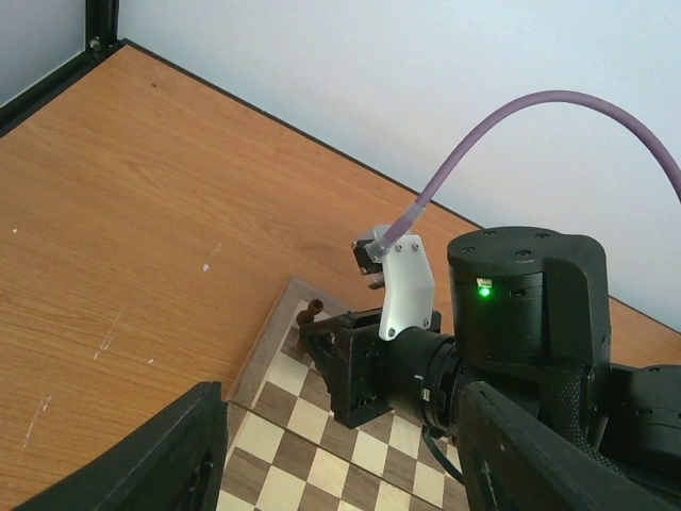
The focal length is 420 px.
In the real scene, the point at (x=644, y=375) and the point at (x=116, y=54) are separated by 63.7cm, point to point.
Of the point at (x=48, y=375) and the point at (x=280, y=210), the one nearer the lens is the point at (x=48, y=375).
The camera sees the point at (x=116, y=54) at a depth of 53.6cm.
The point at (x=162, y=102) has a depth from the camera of 52.3cm.
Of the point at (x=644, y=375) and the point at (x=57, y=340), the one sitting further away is the point at (x=57, y=340).
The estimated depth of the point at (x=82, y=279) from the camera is 35.2cm.
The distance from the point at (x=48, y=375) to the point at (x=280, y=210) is 28.9cm.
